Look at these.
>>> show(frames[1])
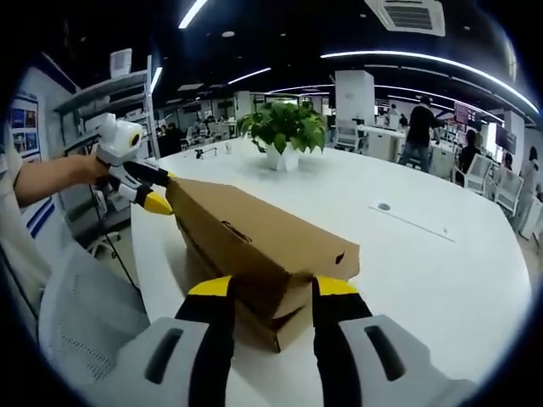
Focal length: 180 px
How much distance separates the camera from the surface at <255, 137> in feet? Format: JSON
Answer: {"estimate_ft": 2.3}
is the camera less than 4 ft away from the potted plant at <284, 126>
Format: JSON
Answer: {"estimate": true}
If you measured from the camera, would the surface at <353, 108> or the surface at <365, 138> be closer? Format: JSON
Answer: {"estimate": "surface at <365, 138>"}
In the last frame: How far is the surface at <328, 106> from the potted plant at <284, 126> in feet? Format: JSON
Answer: {"estimate_ft": 19.0}
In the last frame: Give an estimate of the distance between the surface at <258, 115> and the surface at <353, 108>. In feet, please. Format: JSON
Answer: {"estimate_ft": 17.2}
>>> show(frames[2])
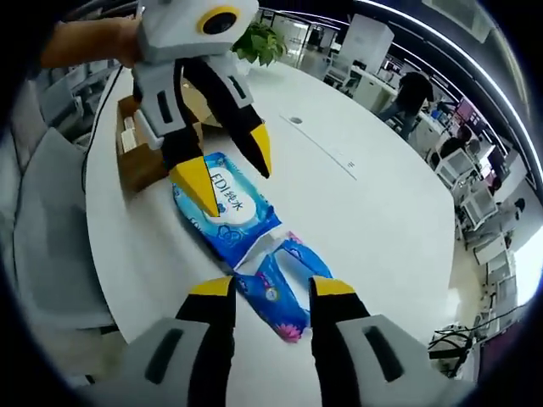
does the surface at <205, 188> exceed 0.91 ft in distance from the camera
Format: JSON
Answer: {"estimate": false}
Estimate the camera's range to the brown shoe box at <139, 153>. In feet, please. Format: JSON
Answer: {"estimate_ft": 0.7}
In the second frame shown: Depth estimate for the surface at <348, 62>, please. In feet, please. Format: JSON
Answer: {"estimate_ft": 7.2}
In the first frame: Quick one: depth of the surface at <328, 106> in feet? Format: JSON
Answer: {"estimate_ft": 17.3}
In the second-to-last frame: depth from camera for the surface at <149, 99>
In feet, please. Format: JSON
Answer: {"estimate_ft": 5.0}
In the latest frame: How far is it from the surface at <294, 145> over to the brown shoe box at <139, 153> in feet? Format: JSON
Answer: {"estimate_ft": 1.1}
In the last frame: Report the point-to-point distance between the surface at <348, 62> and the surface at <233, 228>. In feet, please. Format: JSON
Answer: {"estimate_ft": 11.2}
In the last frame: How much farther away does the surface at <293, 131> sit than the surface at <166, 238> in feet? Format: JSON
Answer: {"estimate_ft": 0.7}
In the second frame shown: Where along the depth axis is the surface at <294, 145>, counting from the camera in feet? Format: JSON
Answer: {"estimate_ft": 1.4}
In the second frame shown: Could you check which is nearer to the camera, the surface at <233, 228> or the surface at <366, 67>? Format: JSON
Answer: {"estimate": "surface at <233, 228>"}
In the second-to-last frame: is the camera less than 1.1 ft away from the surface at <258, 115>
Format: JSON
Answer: {"estimate": false}
